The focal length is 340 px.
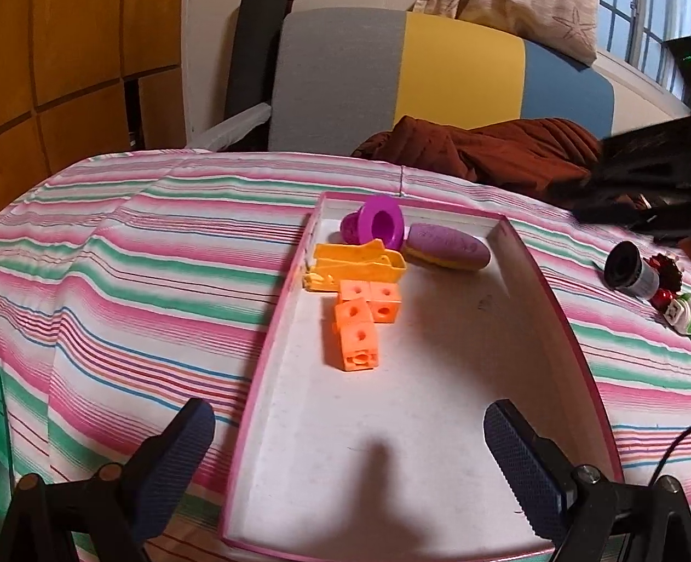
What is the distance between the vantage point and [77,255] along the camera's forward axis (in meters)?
0.262

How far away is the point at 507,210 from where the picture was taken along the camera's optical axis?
16.05 inches

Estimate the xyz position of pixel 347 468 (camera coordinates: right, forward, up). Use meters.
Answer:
(0.001, 0.146, -0.091)

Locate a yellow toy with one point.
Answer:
(357, 262)

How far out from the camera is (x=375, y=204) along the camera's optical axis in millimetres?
264

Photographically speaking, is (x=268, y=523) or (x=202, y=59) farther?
(x=202, y=59)

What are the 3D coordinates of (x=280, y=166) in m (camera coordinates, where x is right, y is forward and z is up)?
(-0.093, 0.458, 0.164)

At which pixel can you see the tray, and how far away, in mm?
[543, 292], 226 mm

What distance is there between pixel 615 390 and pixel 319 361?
223 millimetres

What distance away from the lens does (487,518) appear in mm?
122

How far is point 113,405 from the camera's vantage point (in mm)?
160

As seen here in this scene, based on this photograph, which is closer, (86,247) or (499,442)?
(499,442)

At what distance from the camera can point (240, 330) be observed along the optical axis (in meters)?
0.219

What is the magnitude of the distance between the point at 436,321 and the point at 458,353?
0.030m

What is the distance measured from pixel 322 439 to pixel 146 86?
4.269ft

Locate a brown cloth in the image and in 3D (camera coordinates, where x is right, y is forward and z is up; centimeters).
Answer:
[489, 150], at (23.8, 49.5, 22.1)

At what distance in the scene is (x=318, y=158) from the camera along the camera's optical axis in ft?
1.616

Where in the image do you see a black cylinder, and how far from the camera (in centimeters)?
(628, 268), 27.8 centimeters

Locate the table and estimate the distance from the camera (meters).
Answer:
(133, 270), 0.267 meters

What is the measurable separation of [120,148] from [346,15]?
0.839 meters

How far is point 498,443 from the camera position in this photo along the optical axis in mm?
93

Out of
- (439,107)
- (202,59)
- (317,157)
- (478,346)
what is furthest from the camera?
(202,59)
